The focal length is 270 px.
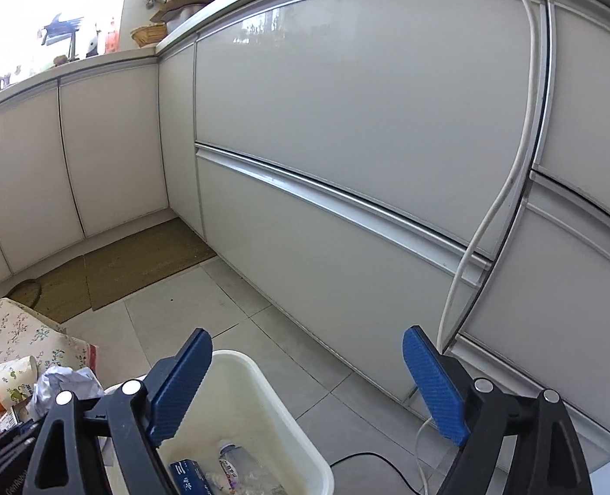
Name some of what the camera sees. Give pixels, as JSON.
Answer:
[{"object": "white cable", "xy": [501, 199]}, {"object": "crushed clear plastic bottle", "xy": [248, 473]}, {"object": "paper ball", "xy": [67, 386]}, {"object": "small blue carton", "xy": [193, 486]}]

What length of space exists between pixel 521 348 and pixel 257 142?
20.53 inches

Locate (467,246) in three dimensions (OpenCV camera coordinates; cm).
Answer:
(17.6, -0.3, 25.4)

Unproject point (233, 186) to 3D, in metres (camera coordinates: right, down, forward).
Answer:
(-0.161, -0.137, 0.580)

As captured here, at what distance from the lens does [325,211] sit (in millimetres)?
398

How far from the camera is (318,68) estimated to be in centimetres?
31.1

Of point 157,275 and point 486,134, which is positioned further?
point 157,275

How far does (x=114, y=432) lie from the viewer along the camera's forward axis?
43 millimetres

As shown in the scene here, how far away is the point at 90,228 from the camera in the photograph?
2.691 feet

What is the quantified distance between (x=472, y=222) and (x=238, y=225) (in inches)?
19.93

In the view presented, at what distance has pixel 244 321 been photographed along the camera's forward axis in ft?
2.23

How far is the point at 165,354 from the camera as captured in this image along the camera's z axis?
22.16 inches

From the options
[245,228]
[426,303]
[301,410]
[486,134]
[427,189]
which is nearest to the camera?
[486,134]

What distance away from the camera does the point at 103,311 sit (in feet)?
2.10

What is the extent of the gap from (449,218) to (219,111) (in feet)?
1.69

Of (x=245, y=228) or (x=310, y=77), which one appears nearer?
(x=310, y=77)

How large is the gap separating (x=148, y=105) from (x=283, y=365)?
1.00 m

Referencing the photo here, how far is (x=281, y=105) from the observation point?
1.263 feet
